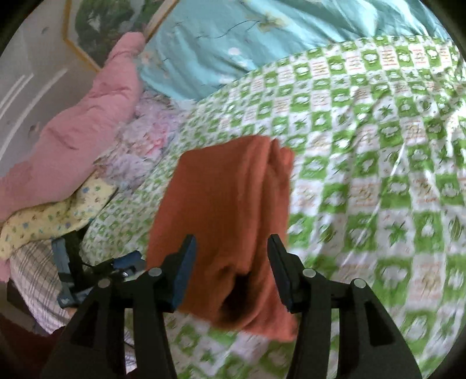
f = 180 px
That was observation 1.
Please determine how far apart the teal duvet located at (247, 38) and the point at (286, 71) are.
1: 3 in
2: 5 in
2

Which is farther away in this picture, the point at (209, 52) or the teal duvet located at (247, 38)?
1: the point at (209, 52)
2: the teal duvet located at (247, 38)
1

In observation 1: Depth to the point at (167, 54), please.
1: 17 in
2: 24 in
1

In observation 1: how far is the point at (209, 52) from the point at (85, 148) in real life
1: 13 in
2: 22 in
2

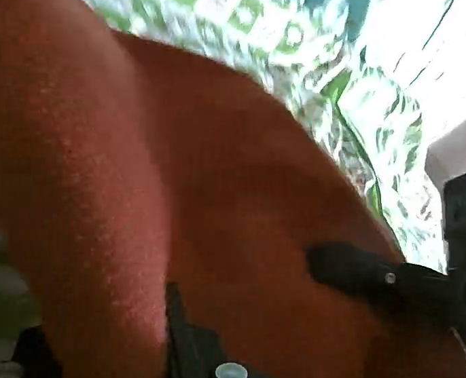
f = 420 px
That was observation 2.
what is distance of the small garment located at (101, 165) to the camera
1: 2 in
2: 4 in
2

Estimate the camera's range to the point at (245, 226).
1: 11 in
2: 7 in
2

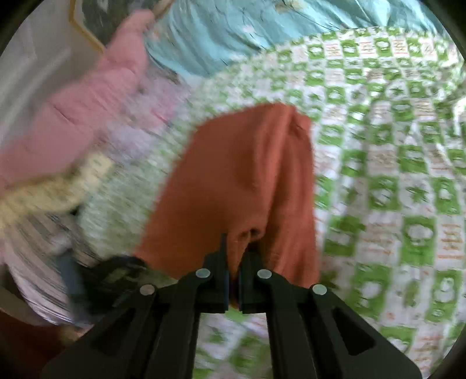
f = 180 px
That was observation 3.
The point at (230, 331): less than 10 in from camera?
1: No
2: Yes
2

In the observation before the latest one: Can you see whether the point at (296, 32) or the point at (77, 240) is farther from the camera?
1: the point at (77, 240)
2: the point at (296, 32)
2

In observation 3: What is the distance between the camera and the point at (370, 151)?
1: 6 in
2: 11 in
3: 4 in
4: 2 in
1

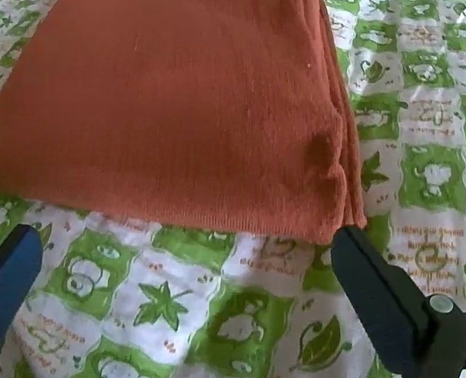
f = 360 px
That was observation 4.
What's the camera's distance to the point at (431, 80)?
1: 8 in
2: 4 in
1

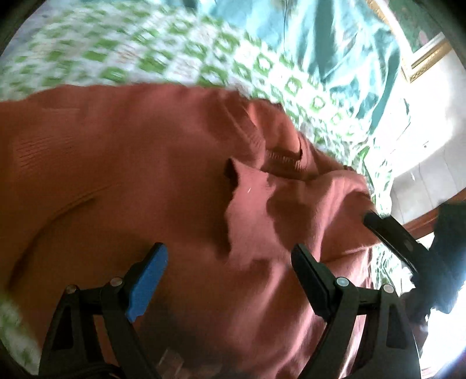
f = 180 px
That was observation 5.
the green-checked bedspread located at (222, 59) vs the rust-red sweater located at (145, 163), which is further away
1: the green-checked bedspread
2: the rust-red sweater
1

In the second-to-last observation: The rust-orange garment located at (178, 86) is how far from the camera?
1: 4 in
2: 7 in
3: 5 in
2

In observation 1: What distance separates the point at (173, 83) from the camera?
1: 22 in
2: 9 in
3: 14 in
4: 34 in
1

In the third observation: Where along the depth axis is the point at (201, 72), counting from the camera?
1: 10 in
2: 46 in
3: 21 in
3

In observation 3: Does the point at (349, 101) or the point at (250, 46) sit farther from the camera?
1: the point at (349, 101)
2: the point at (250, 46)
2

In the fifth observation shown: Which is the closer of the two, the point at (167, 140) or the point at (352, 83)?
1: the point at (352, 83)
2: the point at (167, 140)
2

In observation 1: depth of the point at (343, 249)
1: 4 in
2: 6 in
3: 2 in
2

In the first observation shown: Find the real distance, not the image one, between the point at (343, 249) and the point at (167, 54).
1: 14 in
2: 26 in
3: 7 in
2

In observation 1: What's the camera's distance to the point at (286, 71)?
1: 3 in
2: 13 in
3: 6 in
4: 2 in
2

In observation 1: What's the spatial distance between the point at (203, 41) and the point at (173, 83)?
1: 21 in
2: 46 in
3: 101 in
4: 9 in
4

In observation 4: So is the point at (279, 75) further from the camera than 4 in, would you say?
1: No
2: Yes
2

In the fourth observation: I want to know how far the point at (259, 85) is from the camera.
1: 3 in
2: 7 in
2

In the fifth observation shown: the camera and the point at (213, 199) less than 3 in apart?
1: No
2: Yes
1

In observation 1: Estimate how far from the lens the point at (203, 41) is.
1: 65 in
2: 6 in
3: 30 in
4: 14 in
4

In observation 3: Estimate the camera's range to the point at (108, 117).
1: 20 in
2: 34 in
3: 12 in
1

